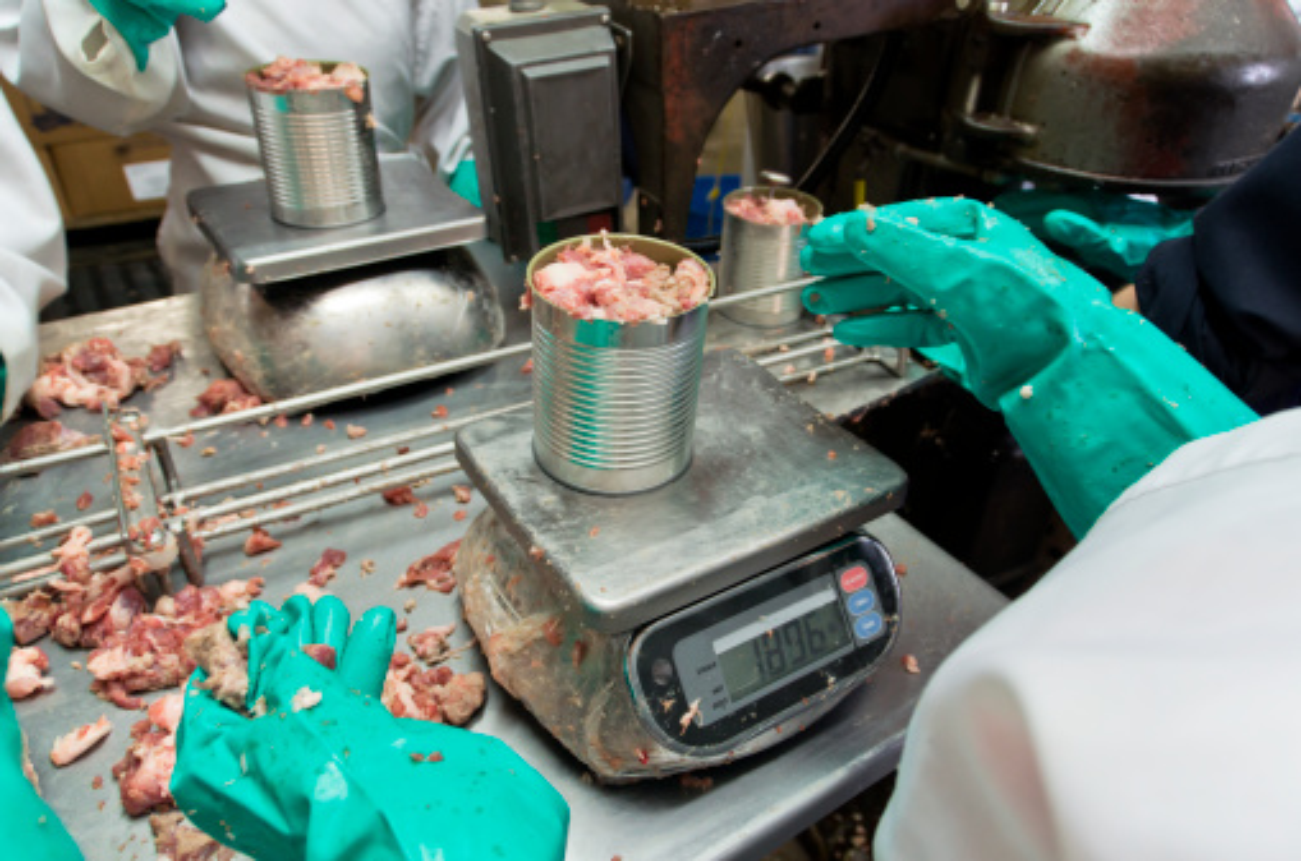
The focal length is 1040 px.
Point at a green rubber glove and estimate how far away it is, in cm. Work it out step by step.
Position in the image: (1023, 343)
Edge pixels: (824, 220), (1187, 440)
Size in pixels = sqrt((1187 - 824)^2 + (440 - 220)^2) = 424 px
Real size: about 25.8 cm
Distance = focal length * real size / size in pixels = 1040 * 25.8 / 424 = 63.3 cm
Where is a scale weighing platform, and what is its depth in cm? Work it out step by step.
Position in the image: (686, 581)
Edge pixels: (476, 632), (900, 499)
Size in pixels = sqrt((900 - 476)^2 + (632 - 499)^2) = 444 px
Real size: about 23.1 cm
Distance = focal length * real size / size in pixels = 1040 * 23.1 / 444 = 54.1 cm
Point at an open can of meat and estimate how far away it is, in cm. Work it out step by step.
Position in the image: (617, 384)
Edge pixels: (609, 494), (627, 236)
Size in pixels = sqrt((627 - 609)^2 + (494 - 236)^2) = 259 px
Real size: about 12.9 cm
Distance = focal length * real size / size in pixels = 1040 * 12.9 / 259 = 51.8 cm
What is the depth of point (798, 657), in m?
0.555
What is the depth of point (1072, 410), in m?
0.625
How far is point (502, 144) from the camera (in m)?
0.774
